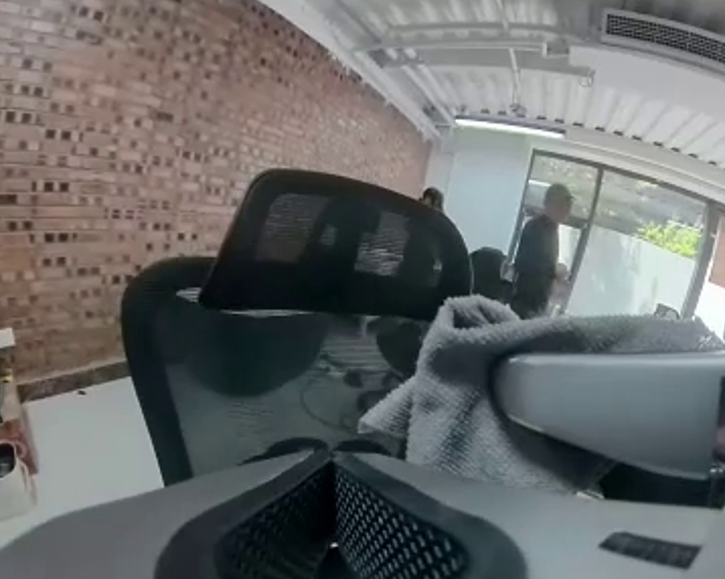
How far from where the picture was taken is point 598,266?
11.025 feet

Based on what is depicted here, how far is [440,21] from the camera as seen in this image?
189.6cm

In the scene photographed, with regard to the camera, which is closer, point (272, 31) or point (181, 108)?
point (181, 108)

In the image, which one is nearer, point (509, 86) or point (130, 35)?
point (130, 35)

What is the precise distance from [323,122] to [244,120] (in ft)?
2.481

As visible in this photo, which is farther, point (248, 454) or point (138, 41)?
point (138, 41)

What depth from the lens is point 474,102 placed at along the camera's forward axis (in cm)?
322.8

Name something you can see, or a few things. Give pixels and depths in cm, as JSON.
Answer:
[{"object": "cloth", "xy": [478, 387], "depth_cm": 10.6}]

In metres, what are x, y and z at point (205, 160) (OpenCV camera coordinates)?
(-0.906, -0.758, 1.567)

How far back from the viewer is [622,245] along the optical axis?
320.7 cm

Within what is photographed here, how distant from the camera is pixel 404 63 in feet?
7.299

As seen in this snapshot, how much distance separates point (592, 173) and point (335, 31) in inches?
135.78

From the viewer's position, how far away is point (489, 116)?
3.396 metres

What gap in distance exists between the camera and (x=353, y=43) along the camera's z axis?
2.175 meters

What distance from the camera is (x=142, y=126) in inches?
47.31

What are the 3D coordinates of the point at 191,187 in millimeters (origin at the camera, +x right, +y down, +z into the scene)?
(-974, -593, 1546)

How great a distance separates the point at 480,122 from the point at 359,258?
333.4 cm

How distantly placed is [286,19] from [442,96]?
186.0 cm
